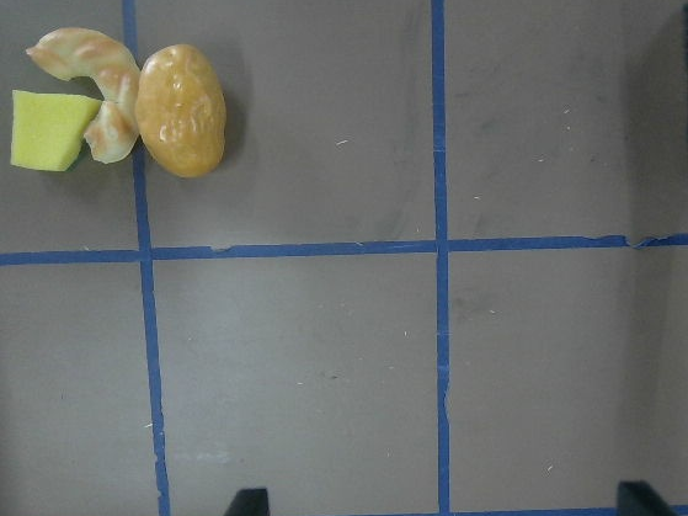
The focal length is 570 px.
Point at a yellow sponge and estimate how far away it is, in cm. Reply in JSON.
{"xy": [51, 121], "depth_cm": 42.9}
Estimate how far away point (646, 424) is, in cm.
49.2
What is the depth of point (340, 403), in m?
0.488
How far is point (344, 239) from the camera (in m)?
0.469
